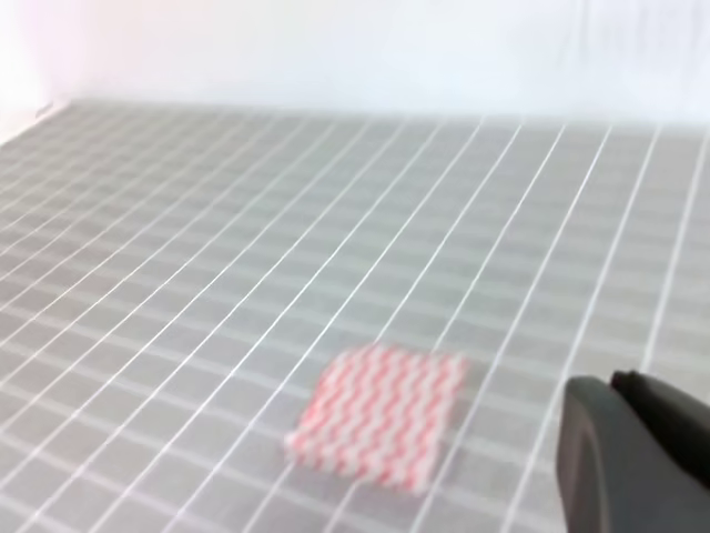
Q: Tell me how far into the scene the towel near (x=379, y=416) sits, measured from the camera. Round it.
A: 48 cm
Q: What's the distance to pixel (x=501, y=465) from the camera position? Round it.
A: 43 cm
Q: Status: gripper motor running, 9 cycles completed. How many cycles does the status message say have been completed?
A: The status message says 9 cycles have been completed.
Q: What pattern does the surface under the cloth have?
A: A grid of white lines
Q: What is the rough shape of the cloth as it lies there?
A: Roughly square
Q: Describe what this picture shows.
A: A red and white patterned cloth lies on a grey surface marked with white lines, with a pale wall behind it and part of a dark gripper at the lower right.
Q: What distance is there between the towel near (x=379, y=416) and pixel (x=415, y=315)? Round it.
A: 11 cm
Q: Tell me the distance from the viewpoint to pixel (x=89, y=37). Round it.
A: 103 cm
